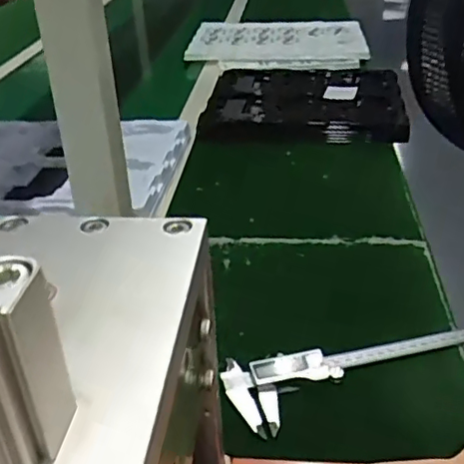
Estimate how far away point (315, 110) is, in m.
1.000
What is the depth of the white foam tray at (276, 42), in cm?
129.9
